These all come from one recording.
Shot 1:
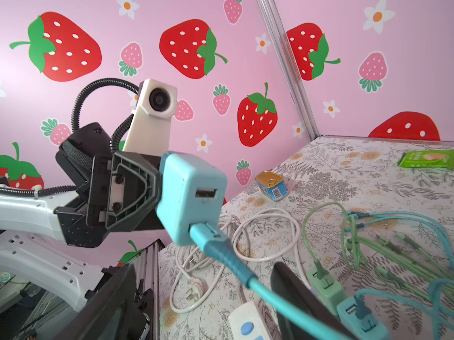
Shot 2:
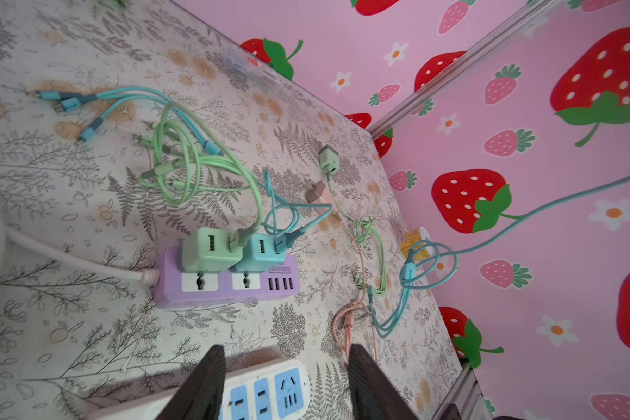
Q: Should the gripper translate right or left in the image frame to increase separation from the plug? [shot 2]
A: right
